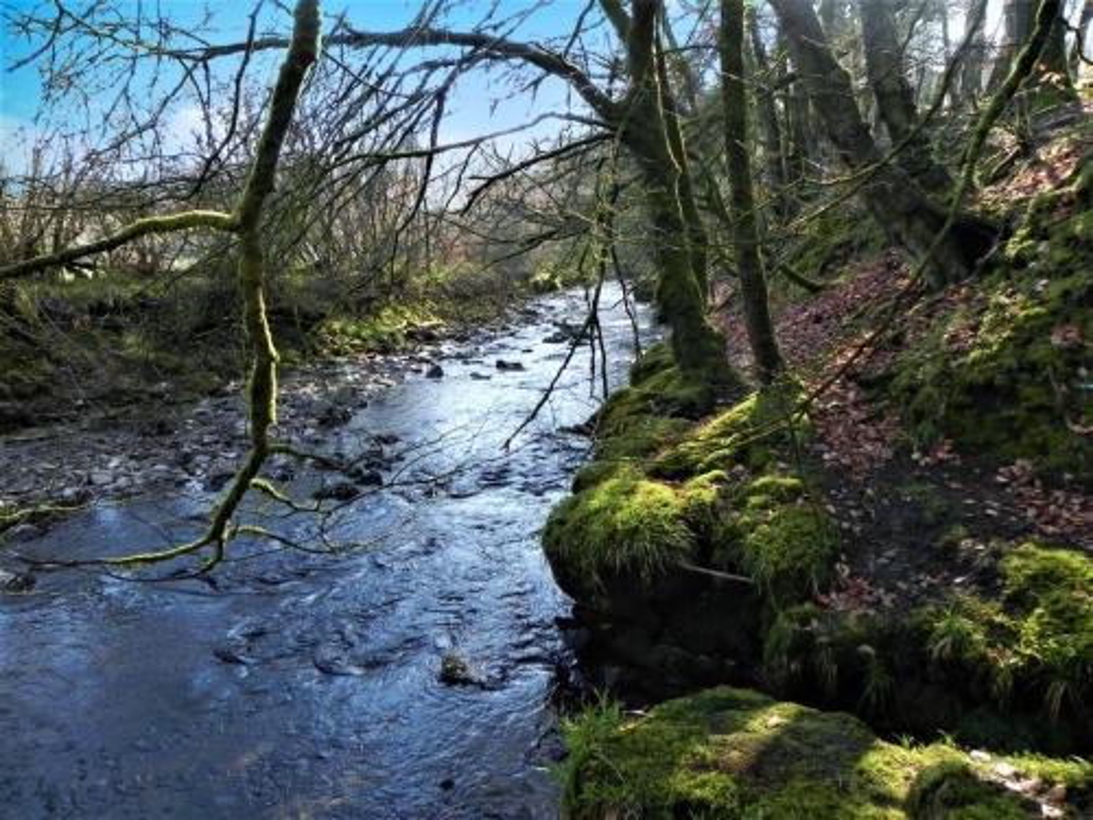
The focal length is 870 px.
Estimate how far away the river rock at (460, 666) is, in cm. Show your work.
Opposite edges: (438, 677), (481, 677)
Physical size ≈ 30.5 cm
Size in the image = 481 − 438 = 43 px
Depth = focal length × physical size ÷ size in the image = 870 × 30.5 ÷ 43 = 617.1 cm
